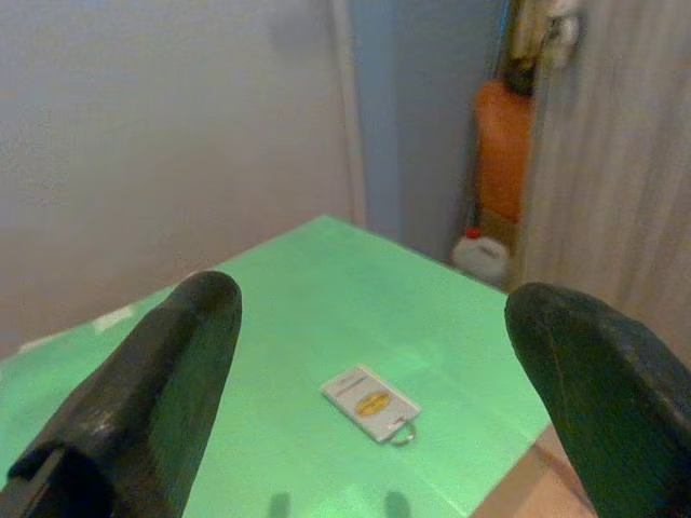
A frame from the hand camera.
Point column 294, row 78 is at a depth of 87.5 cm.
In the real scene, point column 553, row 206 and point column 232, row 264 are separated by 62.0 cm, point to point.
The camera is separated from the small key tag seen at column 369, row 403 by 38.8 cm.
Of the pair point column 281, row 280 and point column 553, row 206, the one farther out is point column 553, row 206.
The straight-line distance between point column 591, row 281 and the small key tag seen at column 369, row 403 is 63.7 cm.
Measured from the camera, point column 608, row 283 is 80.6 cm away.
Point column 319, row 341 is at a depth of 46.4 cm.
